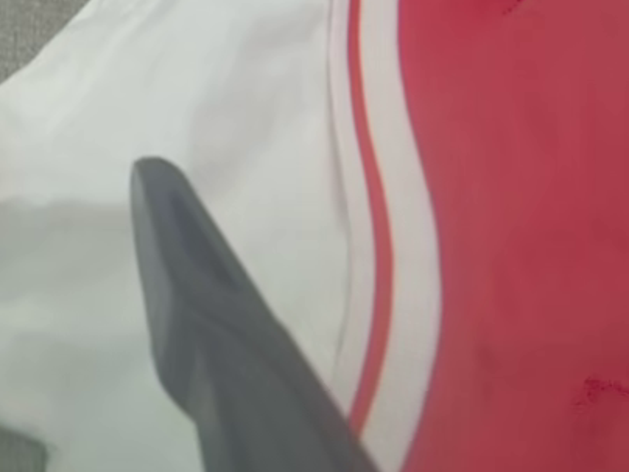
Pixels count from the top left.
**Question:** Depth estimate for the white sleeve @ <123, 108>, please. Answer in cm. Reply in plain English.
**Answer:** About 16 cm from the camera.

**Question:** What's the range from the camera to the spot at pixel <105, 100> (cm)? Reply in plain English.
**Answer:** I'd estimate 16 cm.

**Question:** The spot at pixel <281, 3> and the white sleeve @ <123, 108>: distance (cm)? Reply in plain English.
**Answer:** Somewhere around 5 cm.

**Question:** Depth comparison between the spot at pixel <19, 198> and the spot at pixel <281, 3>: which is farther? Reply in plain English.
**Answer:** The spot at pixel <281, 3> lies farther out.

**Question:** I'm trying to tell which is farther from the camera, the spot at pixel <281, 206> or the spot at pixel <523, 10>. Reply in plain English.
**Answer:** Farther: the spot at pixel <523, 10>

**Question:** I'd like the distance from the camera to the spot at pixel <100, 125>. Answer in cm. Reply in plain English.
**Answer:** The camera is 15 cm from the spot at pixel <100, 125>.

